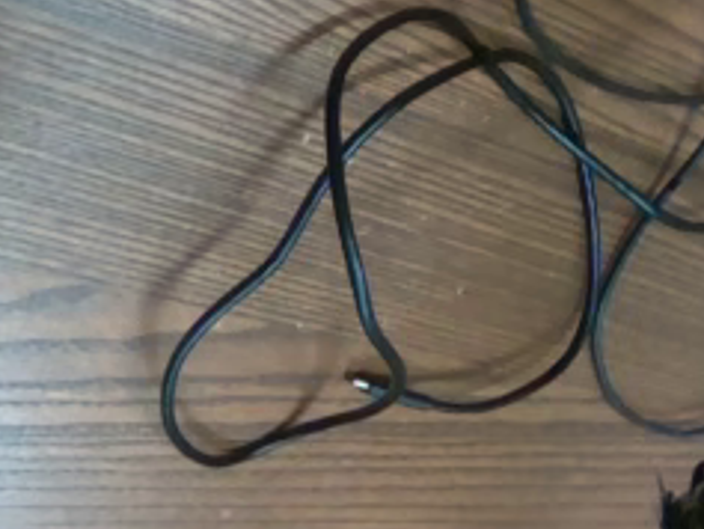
Comparing pixel (54,456) with pixel (328,465), the object at greater depth is pixel (328,465).
The estimated depth of pixel (479,307) from the camera is 40.0 cm.
The estimated depth of pixel (551,497) from the camera is 46.7 cm.
From the viewpoint of this photo, pixel (553,417) is 44.6 cm away.
The distance between the lens and pixel (482,54) is 34.7 cm.
Going straight from pixel (54,456) to pixel (328,465) covers 11.2 cm.
The z-distance from the camera to pixel (485,277) is 39.5 cm.
